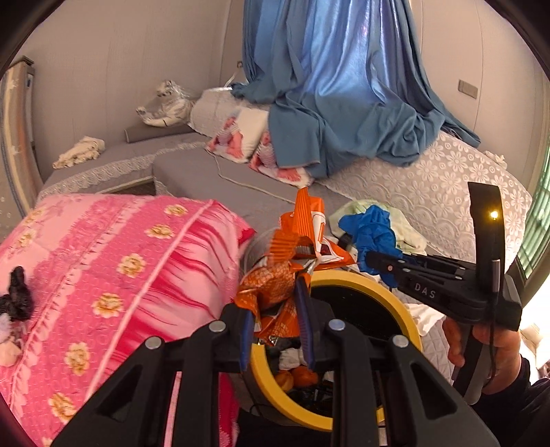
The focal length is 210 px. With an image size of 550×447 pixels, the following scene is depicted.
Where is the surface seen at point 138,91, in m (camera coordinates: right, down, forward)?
(-1.405, -1.459, 1.451)

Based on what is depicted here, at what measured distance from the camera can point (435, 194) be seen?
68.6 centimetres

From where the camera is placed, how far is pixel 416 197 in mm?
745

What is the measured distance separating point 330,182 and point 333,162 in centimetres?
16.3

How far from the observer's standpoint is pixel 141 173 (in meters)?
1.184

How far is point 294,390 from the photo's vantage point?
39.0 cm

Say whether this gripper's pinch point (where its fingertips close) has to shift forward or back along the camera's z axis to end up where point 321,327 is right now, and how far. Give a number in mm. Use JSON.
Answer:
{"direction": "back", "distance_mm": 53}

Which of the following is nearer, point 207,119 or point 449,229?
point 449,229

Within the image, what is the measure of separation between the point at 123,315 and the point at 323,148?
0.948 metres

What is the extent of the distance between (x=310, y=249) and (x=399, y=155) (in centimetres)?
84.5

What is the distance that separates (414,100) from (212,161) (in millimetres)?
1203

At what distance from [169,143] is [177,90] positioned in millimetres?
702

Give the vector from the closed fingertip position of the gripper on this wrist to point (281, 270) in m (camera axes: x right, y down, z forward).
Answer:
(0.003, -0.015, -0.015)

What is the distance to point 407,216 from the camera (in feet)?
2.598

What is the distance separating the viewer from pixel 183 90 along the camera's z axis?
1.720 meters

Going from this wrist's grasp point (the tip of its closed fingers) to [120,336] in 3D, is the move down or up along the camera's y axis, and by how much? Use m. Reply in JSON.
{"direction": "down", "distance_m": 0.088}

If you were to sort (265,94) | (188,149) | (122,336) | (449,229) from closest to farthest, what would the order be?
(122,336)
(449,229)
(265,94)
(188,149)

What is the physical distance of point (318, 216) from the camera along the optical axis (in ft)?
0.529

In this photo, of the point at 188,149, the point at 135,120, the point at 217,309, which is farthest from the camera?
the point at 135,120

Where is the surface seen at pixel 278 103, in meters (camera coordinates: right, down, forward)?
(0.022, -0.798, 1.121)

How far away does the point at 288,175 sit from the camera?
38.31 inches

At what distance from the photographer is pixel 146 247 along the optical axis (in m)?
0.305

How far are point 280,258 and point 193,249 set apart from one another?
265mm

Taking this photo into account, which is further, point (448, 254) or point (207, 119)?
point (207, 119)

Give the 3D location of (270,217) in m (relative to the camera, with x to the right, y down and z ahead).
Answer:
(-0.017, -0.054, 0.701)

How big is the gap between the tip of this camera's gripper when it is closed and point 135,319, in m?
0.203

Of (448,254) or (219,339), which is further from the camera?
(448,254)
